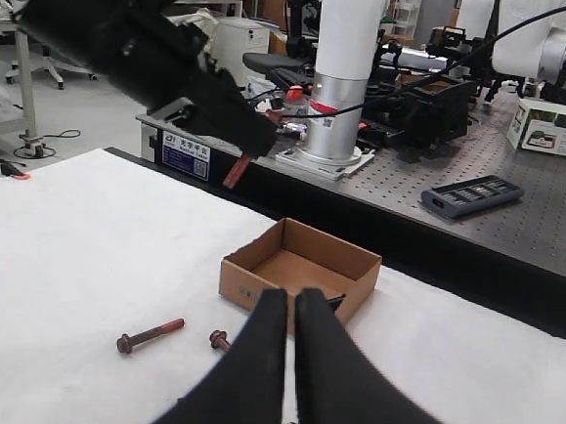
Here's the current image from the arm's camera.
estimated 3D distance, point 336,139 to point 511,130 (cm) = 47
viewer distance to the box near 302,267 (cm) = 67
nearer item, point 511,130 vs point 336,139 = point 336,139
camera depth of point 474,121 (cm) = 116
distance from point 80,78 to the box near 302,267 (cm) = 422
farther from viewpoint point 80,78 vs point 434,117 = point 80,78
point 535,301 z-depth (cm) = 64
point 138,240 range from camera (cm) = 69
